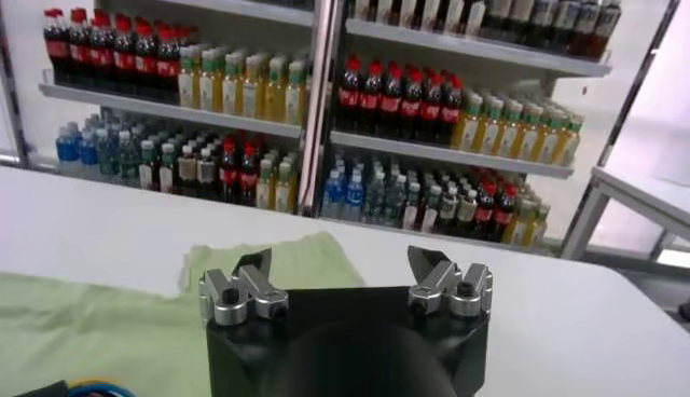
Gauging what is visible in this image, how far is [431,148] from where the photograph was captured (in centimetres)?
123.8

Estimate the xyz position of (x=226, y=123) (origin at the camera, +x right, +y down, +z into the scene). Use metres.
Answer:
(-0.419, -0.271, 1.223)

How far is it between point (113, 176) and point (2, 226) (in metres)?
1.097

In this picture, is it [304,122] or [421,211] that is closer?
[304,122]

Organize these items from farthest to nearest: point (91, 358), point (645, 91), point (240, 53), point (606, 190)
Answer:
point (645, 91), point (240, 53), point (606, 190), point (91, 358)

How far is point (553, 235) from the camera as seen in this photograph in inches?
57.41

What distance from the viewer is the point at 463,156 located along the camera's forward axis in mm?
1252

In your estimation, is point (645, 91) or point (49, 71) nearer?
point (49, 71)

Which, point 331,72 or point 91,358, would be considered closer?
point 91,358

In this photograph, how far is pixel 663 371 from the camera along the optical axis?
31.9 centimetres

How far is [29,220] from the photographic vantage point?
1.230ft

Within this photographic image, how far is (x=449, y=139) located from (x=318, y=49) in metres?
0.554

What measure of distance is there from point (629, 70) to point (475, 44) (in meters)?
0.497

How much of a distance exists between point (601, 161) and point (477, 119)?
0.421 metres

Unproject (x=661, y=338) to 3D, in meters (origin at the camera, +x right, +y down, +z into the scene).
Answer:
(0.320, 0.139, 0.363)

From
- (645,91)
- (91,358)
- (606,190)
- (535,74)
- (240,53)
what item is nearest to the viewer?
(91,358)

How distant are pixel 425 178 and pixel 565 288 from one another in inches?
39.40

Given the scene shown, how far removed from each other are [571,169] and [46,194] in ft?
4.731

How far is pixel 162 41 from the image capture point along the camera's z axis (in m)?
1.166

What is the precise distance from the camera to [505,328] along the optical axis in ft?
1.116

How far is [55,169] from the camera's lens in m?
1.292

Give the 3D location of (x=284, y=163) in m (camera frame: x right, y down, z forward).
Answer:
(-0.239, -0.144, 1.316)

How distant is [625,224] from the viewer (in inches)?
80.01
